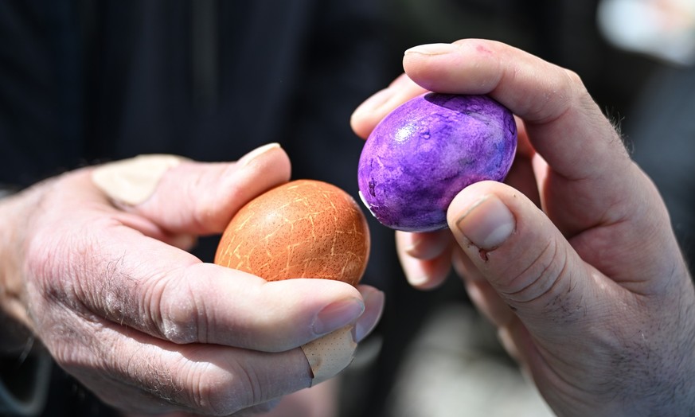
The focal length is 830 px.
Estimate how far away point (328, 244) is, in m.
0.27
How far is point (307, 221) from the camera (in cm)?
27.2
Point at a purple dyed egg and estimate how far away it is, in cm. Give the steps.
Location: (434, 157)
Edge pixels: (364, 201), (507, 109)
Apparent span = sqrt((507 - 364)**2 + (201 - 109)**2) = 170 px
True span ~ 5.5 cm
Distance = focal length * true span / apparent span = 830 * 5.5 / 170 = 26.9 cm
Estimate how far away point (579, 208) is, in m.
0.29
